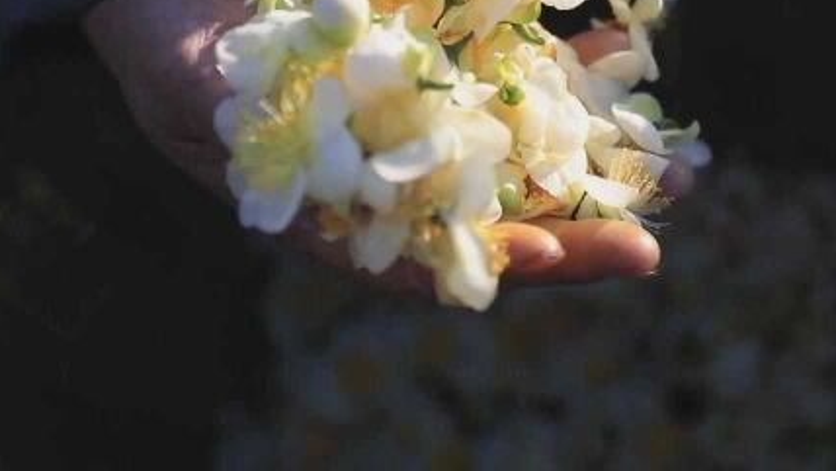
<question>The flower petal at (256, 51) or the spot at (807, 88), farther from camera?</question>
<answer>I'd go with the spot at (807, 88).</answer>
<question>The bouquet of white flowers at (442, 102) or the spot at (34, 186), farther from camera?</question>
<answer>I'd go with the spot at (34, 186).</answer>
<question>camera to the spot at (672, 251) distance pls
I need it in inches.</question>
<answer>Roughly 41.0 inches from the viewpoint.</answer>
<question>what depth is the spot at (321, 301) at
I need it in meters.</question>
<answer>Close to 1.028 meters.</answer>
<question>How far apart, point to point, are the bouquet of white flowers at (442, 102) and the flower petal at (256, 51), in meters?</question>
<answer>Around 0.048 meters, point to point.</answer>
